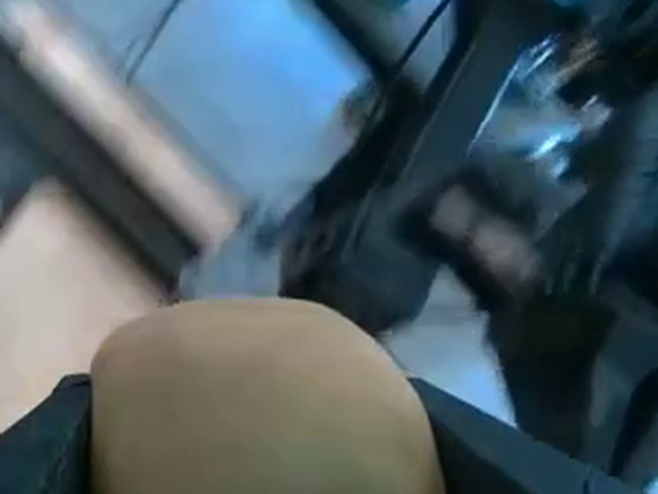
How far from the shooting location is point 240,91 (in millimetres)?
3017

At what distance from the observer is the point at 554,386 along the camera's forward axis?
25.9 centimetres

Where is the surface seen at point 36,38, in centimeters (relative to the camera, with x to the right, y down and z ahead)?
(-26.9, -19.4, 63.2)

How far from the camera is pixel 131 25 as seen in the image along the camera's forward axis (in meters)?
2.664

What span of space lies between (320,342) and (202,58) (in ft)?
9.924

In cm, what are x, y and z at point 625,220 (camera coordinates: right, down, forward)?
(10.0, -0.9, 27.4)

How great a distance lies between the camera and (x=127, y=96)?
26.79 inches

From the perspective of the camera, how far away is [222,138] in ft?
8.669

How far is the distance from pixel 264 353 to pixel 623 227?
0.210 meters

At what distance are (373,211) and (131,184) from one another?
20.4cm

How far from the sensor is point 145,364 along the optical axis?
3.60 inches

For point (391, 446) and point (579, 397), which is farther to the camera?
point (579, 397)

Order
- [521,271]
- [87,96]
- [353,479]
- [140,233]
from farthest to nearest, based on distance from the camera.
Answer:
[87,96] → [140,233] → [521,271] → [353,479]

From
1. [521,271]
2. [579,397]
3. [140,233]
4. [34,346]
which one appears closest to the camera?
[579,397]

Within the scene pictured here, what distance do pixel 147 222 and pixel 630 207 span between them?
0.371m

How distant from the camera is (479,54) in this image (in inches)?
21.65

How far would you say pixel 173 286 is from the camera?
1.728 ft

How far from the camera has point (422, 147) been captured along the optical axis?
54.2 cm

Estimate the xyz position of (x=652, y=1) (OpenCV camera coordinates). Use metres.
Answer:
(0.142, -0.111, 0.363)

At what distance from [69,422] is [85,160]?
0.504m

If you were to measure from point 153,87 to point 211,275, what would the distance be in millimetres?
2136

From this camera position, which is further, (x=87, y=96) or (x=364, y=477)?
(x=87, y=96)

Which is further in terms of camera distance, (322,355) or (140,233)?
(140,233)
